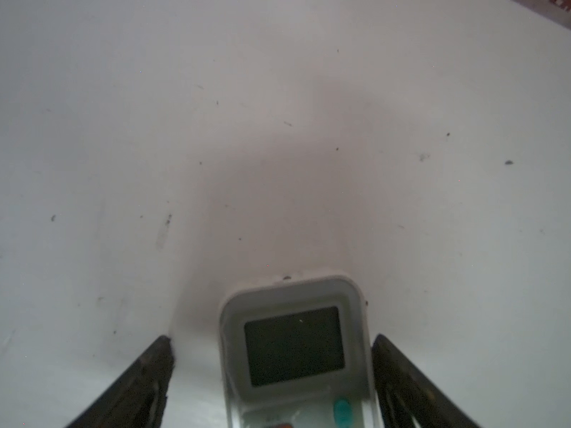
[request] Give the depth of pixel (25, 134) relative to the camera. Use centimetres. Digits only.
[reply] 8.4
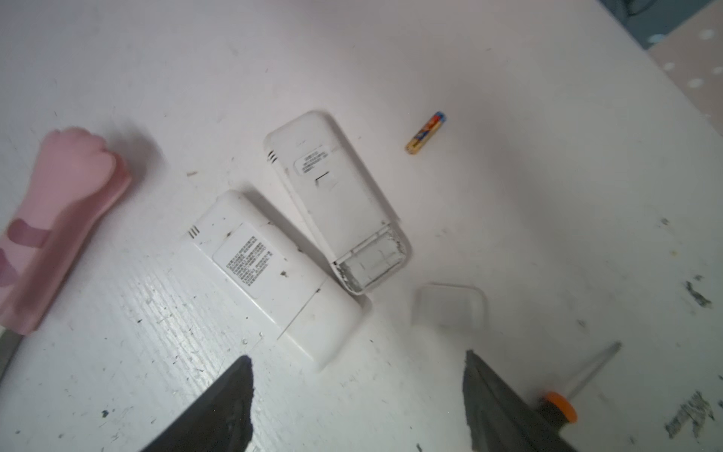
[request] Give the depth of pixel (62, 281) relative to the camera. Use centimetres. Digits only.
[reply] 17.6
